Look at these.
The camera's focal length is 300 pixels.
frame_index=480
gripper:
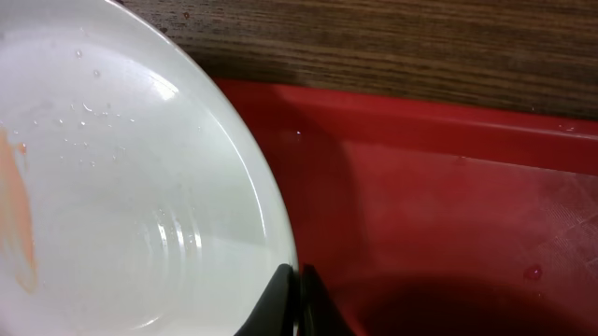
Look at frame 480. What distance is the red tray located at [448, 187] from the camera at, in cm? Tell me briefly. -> Depth: 10.4 cm.
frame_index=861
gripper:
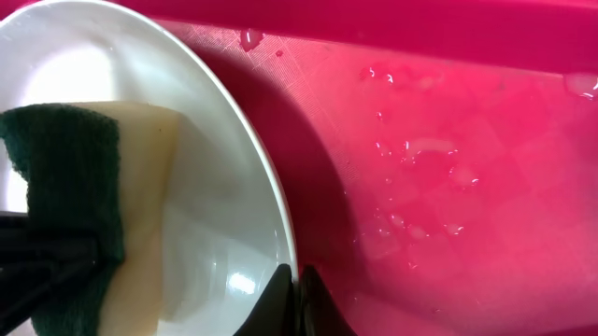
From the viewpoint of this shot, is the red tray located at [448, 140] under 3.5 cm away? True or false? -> false
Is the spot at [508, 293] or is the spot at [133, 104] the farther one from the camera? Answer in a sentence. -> My answer is the spot at [133, 104].
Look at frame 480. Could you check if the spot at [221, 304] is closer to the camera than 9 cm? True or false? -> false
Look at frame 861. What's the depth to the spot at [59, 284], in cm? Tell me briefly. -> Roughly 9.5 cm from the viewpoint.
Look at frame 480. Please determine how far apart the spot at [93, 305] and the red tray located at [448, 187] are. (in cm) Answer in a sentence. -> My estimate is 14.7 cm.
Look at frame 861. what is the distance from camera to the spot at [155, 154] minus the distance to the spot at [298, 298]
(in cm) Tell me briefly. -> 2.1 cm.
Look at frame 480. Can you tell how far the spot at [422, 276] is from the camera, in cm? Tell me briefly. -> 11.0 cm from the camera.
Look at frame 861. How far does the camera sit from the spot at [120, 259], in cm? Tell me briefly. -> Looks like 10.1 cm.
